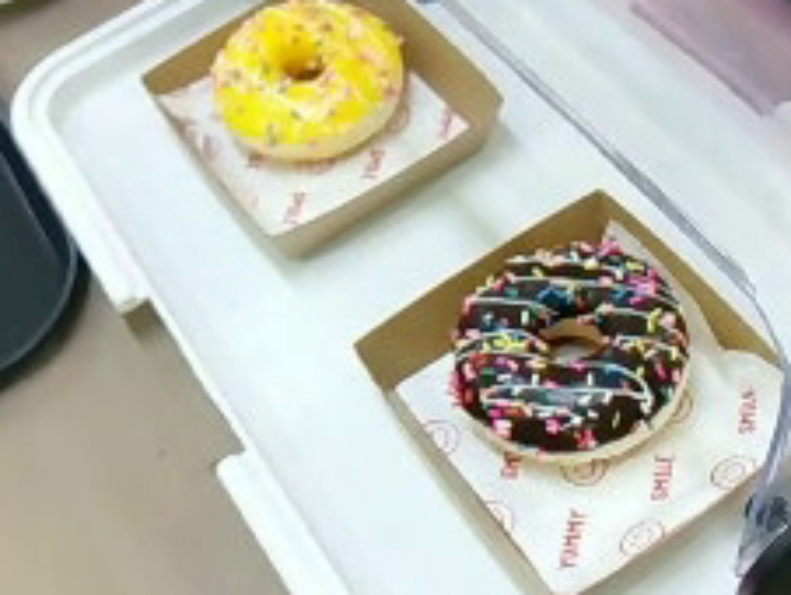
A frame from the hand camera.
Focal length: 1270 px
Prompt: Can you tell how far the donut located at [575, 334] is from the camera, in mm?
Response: around 483 mm

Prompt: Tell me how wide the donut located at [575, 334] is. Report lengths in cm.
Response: around 9 cm

